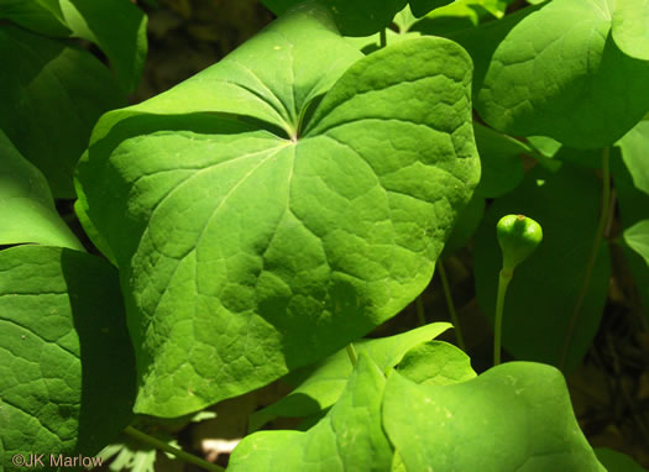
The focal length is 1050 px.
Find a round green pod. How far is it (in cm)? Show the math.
Pixel: (517, 239)
Endpoints: (509, 271), (523, 215)
Size in pixels = √((523 - 509)² + (271 - 215)²) = 58 px
Real size ≈ 1.9 cm
Distance from the camera = focal length × real size / size in pixels = 1050 × 1.9 / 58 = 34.4 cm
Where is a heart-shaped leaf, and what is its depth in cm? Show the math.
Pixel: (338, 375)
Endpoints: (249, 426), (446, 323)
Size in pixels = √((446 - 249)² + (426 - 323)²) = 222 px
Real size ≈ 8.1 cm
Distance from the camera = focal length × real size / size in pixels = 1050 × 8.1 / 222 = 38.3 cm
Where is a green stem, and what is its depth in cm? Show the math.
Pixel: (591, 260)
Endpoints: (561, 371), (608, 148)
Size in pixels = √((608 - 561)² + (371 - 148)²) = 228 px
Real size ≈ 9.8 cm
Distance from the camera = focal length × real size / size in pixels = 1050 × 9.8 / 228 = 45.1 cm
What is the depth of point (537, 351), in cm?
46.2
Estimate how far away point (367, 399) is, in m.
0.318
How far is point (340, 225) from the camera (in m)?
0.333
